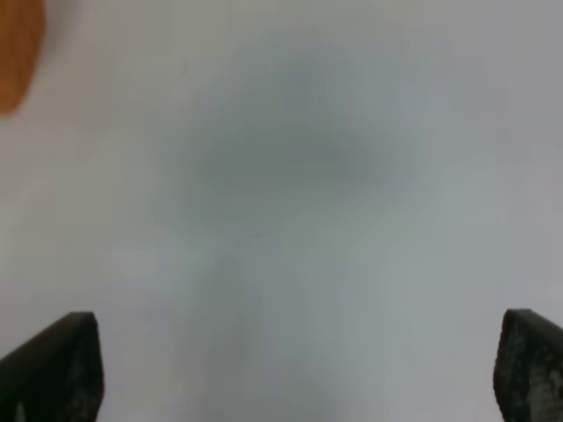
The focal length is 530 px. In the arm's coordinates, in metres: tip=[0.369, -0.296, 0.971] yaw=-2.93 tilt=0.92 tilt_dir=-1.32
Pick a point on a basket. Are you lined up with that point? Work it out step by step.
Basket: at (17, 53)
Going straight down, the gripper lands: below the picture
Offset right in the picture: about -0.191 m
Offset up in the picture: about 0.258 m
Picture right, in the arm's axes = (cos(yaw), sin(yaw)) = (cos(-2.93), sin(-2.93)) = (-0.978, -0.210)
Picture up, in the arm's axes = (-sin(yaw), cos(yaw)) = (0.210, -0.978)
Move = offset right * picture right + offset up * picture up = -0.191 * (-0.978, -0.210) + 0.258 * (0.210, -0.978) = (0.241, -0.212) m
Target = tip + move = (0.369, -0.296) + (0.241, -0.212) = (0.610, -0.508) m
Length of the move = sqrt(0.241^2 + (-0.212)^2) = 0.321 m
Lined up (within 0.02 m)? 0.321 >= 0.02, so no
